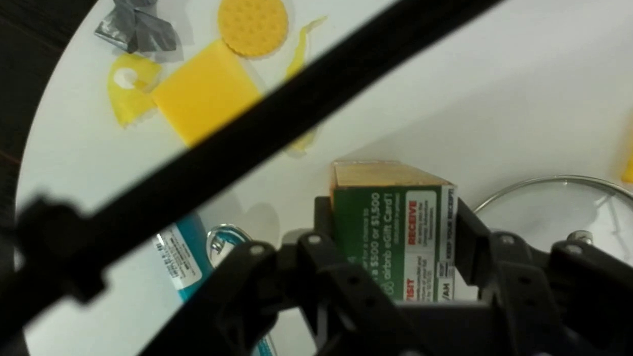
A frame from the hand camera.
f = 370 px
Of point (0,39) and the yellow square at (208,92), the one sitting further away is point (0,39).
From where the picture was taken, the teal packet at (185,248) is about 9.8 inches away.
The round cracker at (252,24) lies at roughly 10.0 inches from the camera.
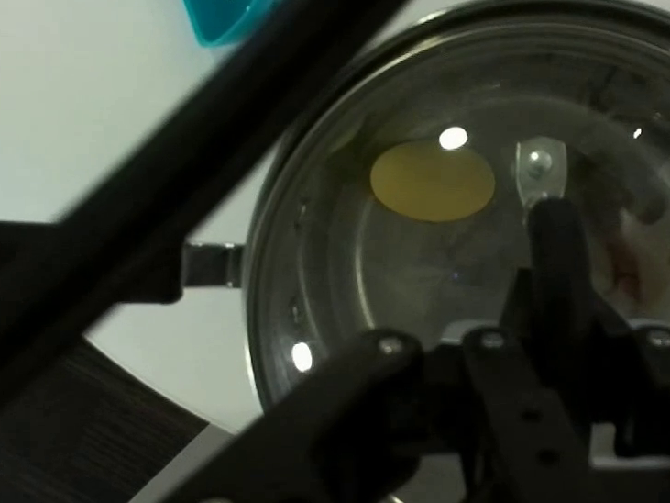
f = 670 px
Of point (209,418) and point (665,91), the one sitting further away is point (209,418).
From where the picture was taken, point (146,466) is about 45.7 inches away.
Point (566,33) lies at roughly 7.4 inches from the camera.
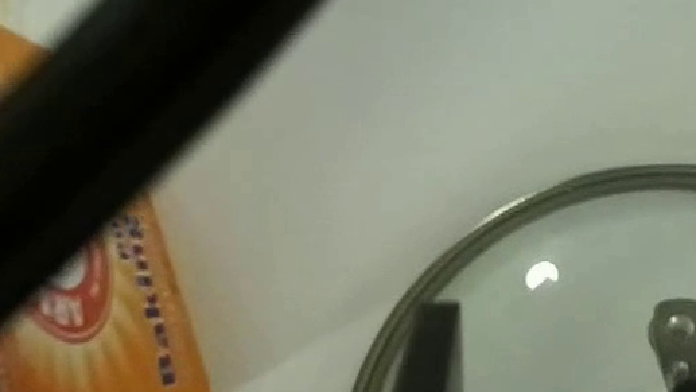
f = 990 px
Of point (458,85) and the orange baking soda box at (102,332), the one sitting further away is point (458,85).
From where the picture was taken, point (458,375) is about 5.5 inches away.
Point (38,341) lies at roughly 7.6 inches from the camera.
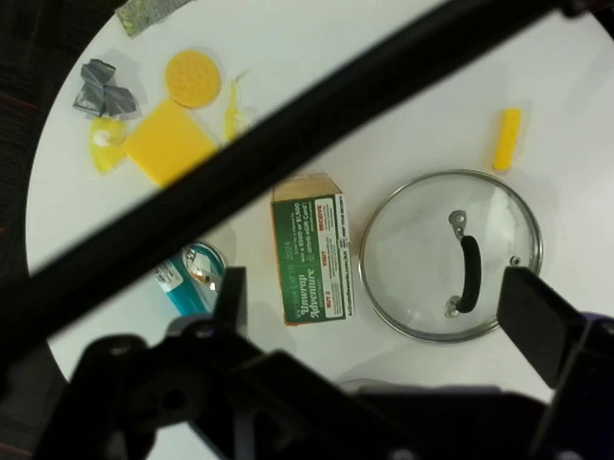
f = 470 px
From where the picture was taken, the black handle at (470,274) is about 15.2 inches away.
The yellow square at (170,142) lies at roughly 16.3 inches from the camera.
